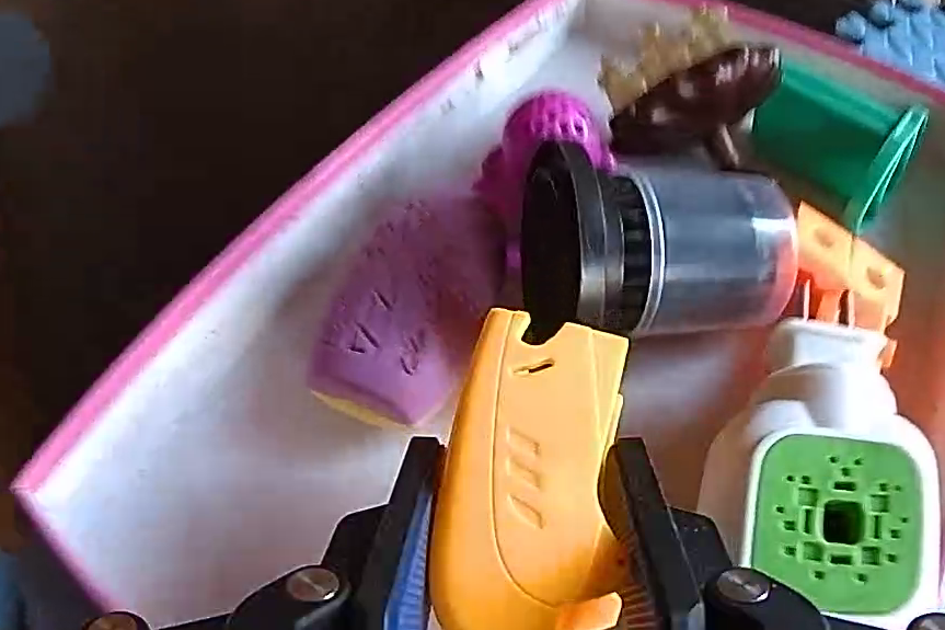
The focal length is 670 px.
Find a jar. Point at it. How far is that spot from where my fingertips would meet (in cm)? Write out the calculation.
Where the fingertips would meet: pixel (530, 461), depth ≈ 12.9 cm
Jar: pixel (650, 242), depth ≈ 15.1 cm
Forward = object depth - fingertip depth = 15.1 - 12.9 = 2.2 cm
Right of the fingertips ≈ 2.7 cm
Down from the fingertips ≈ -4.4 cm
Distance = √(forward² + right² + down²) = √(2.2² + 2.7² + (-4.4)²) = 5.6 cm
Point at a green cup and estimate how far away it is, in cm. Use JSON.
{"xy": [842, 149], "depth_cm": 20.6}
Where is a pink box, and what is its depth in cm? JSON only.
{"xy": [191, 346], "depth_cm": 16.2}
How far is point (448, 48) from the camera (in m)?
0.314
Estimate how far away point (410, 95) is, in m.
0.213
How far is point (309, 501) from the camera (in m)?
0.153
